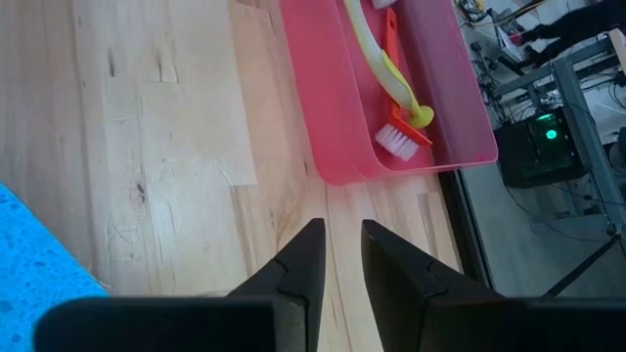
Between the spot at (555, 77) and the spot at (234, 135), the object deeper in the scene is the spot at (555, 77).
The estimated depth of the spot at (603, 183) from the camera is 2.1 meters.
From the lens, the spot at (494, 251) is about 2.0 meters away.
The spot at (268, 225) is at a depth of 0.2 meters.
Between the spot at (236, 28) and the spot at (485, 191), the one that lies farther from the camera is the spot at (485, 191).
